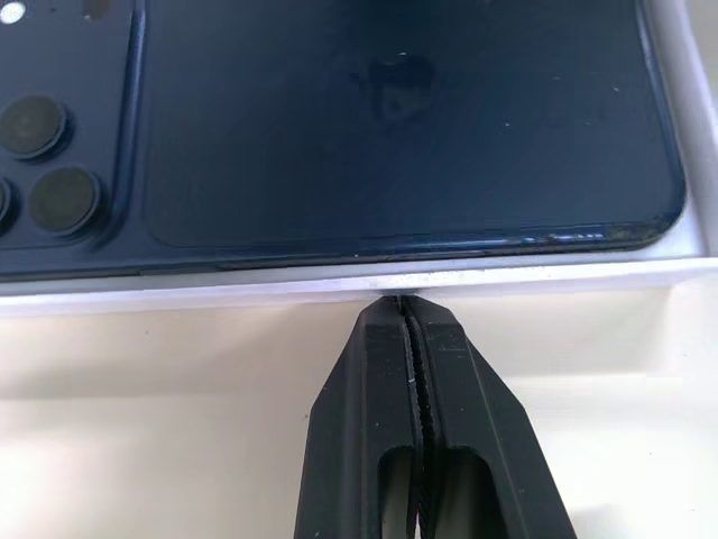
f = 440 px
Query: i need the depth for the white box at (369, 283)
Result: 89 millimetres
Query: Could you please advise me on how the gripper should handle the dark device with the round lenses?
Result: Hold it gently by its edges and avoid pressing on the lenses or the smooth flat surface.
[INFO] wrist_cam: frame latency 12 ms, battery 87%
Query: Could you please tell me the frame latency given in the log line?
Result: The frame latency in the log line is 12 ms.
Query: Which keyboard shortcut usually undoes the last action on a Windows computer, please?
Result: Ctrl+Z
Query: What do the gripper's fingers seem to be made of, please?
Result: Black plastic, by the look of it
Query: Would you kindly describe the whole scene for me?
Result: A dark blue phone with round camera lenses lies face down in a shallow white box or tray. Below it, the tips of a black two-fingered gripper are close together near the white edge. The surface beneath is pale and brightly lit.
